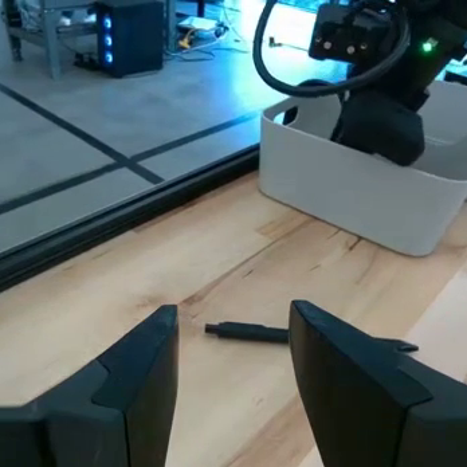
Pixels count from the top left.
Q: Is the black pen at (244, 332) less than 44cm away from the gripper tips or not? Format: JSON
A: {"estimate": true}
